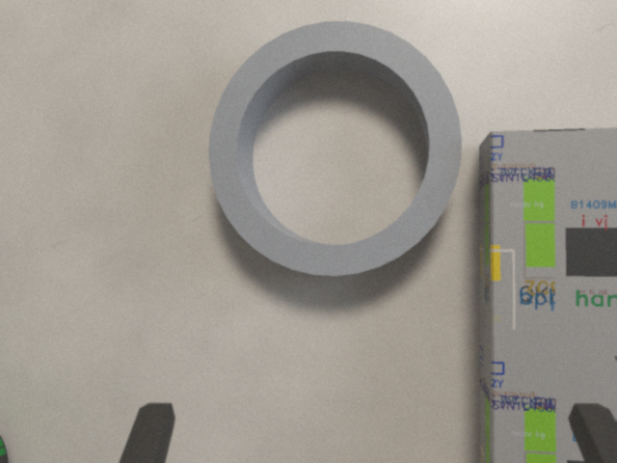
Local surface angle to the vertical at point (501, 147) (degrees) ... 90
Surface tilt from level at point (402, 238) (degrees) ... 0
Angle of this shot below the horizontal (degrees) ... 80
